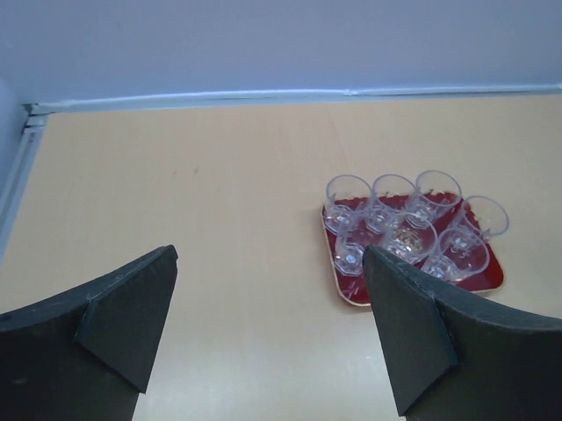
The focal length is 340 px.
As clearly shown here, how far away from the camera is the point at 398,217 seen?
20.10 inches

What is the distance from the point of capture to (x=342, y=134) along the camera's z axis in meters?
0.624

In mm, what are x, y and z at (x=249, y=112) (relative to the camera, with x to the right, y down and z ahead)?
(-62, -191, 638)

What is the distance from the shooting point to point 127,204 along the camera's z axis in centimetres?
50.4

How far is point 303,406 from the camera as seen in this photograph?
1.230 feet

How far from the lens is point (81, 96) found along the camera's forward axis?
2.067 ft

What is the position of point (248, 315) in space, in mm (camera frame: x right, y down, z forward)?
(-43, 124, 427)

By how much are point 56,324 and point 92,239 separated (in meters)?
0.451

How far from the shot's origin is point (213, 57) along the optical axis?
23.95 inches

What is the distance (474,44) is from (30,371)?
2.710ft

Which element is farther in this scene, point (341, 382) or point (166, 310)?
point (341, 382)

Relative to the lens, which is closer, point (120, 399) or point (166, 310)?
point (120, 399)

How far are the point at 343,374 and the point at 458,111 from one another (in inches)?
22.35

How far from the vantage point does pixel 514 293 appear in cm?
47.1

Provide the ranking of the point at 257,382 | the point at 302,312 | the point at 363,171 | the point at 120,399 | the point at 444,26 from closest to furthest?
the point at 120,399 < the point at 257,382 < the point at 302,312 < the point at 363,171 < the point at 444,26

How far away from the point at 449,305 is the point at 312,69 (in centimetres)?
65.5

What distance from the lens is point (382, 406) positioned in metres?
0.381
